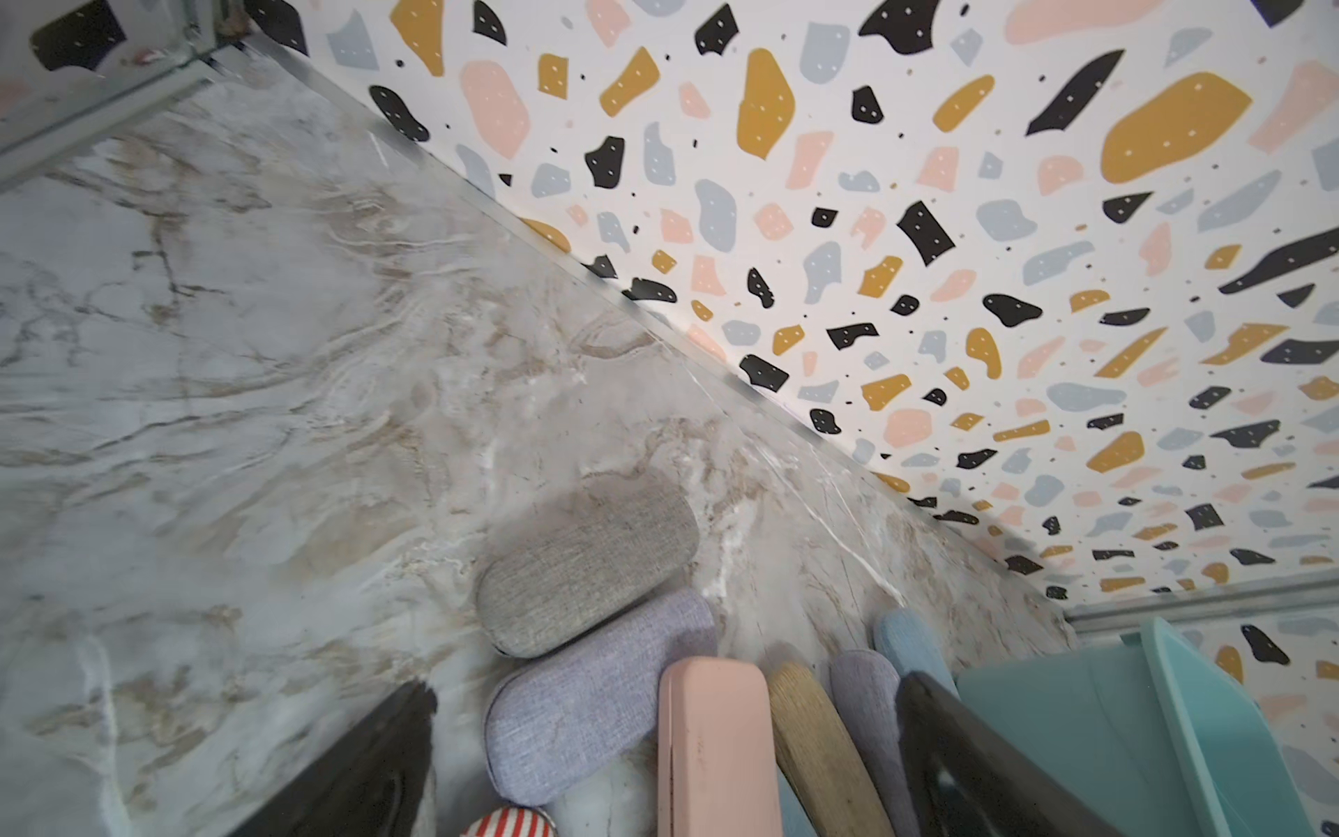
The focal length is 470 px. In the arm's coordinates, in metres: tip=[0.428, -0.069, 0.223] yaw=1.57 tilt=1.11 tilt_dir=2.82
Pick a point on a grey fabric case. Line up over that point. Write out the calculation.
Grey fabric case: at (574, 707)
Spot straight below the gripper: (448, 725)
Error right in the image: about 0.054 m
Error up in the image: about 0.008 m
Image right, in the arm's axes = (cos(yaw), sin(yaw)) = (cos(1.57), sin(1.57)) = (0.001, 1.000)
Image up, in the arm's axes = (-sin(yaw), cos(yaw)) = (-1.000, 0.001)
Move = error right * image right + error up * image up = 0.054 * (0.001, 1.000) + 0.008 * (-1.000, 0.001) = (-0.008, 0.054) m
Target = tip + move = (0.428, -0.069) + (-0.008, 0.054) = (0.420, -0.015) m
Length of the move = sqrt((-0.008)^2 + 0.054^2) = 0.055 m
Lined up already (within 0.02 m)? 0.055 >= 0.02, so no
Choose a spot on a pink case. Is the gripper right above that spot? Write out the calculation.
Pink case: at (718, 757)
Spot straight below the gripper: (448, 725)
Error right in the image: about 0.131 m
Error up in the image: about -0.013 m
Image right, in the arm's axes = (cos(yaw), sin(yaw)) = (cos(1.57), sin(1.57)) = (0.001, 1.000)
Image up, in the arm's axes = (-sin(yaw), cos(yaw)) = (-1.000, 0.001)
Move = error right * image right + error up * image up = 0.131 * (0.001, 1.000) + (-0.013) * (-1.000, 0.001) = (0.013, 0.131) m
Target = tip + move = (0.428, -0.069) + (0.013, 0.131) = (0.441, 0.062) m
Length of the move = sqrt(0.013^2 + 0.131^2) = 0.132 m
Lined up (within 0.02 m)? 0.132 >= 0.02, so no
